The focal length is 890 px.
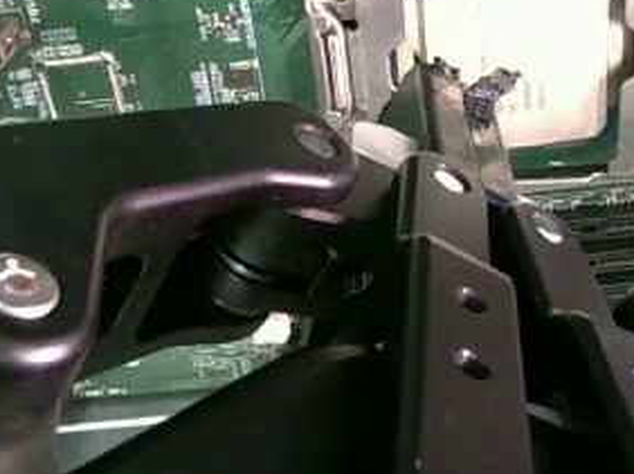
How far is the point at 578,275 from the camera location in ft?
0.381

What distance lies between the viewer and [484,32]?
17.5 cm

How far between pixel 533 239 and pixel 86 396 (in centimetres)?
16.0

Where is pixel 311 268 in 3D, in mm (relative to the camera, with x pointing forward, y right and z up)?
(112, -1, -4)

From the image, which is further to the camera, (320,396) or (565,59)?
(565,59)

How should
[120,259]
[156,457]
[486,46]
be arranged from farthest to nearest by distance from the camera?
[486,46], [120,259], [156,457]

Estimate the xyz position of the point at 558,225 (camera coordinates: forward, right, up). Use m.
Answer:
(0.128, 0.035, 0.002)

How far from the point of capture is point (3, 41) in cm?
17.6

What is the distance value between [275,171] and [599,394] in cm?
4.3

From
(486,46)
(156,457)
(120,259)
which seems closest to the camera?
(156,457)

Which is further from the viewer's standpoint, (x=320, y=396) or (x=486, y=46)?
(x=486, y=46)

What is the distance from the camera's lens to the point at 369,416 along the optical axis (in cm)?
8.3

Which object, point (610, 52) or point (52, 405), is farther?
point (610, 52)

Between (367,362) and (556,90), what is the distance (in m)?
0.112

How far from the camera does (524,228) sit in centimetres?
12.1

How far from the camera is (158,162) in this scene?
0.313 ft

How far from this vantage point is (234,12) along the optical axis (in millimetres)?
182

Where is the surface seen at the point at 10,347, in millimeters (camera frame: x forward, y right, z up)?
(69, -23, -8)

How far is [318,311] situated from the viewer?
113 millimetres

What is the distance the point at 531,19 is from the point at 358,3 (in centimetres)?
3.5

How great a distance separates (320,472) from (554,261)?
5.4 centimetres

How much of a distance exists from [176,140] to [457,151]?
0.165 feet

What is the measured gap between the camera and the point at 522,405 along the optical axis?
0.081m
